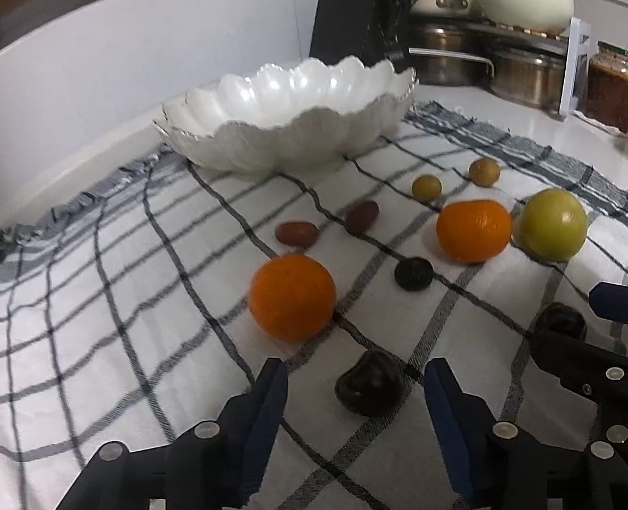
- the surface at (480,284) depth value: 7.2 inches
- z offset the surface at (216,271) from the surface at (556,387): 3.9 inches
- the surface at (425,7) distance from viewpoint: 17.3 inches
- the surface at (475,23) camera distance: 15.9 inches
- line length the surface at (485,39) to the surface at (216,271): 21.6 inches
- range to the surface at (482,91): 19.7 inches
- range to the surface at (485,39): 17.1 inches
